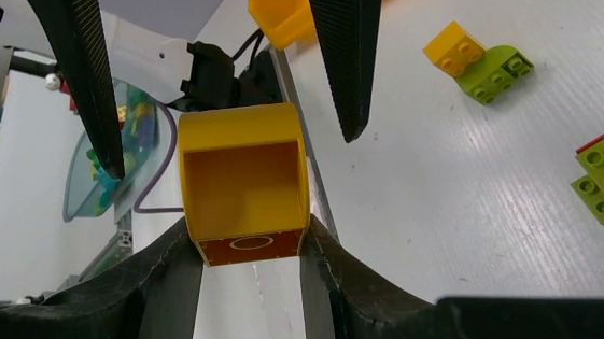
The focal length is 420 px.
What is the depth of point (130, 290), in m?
0.08
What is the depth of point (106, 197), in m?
0.94
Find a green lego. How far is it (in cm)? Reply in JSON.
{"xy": [502, 66], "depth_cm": 32.2}
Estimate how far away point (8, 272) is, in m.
1.67
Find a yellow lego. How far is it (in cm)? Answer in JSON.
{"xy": [454, 50], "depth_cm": 32.1}
